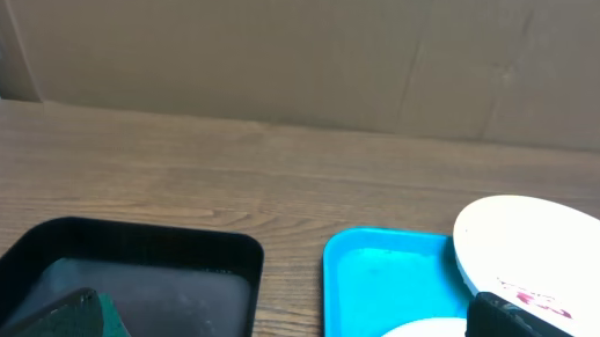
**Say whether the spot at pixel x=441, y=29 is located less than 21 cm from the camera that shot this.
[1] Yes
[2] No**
2

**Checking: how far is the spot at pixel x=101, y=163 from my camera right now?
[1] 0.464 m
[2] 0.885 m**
1

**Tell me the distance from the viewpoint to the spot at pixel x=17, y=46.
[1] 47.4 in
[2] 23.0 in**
2

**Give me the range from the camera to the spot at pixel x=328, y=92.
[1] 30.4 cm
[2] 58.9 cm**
2

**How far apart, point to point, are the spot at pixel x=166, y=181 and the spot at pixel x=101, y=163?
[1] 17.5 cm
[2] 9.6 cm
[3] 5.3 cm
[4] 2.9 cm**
2

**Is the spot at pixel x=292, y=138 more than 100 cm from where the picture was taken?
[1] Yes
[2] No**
2

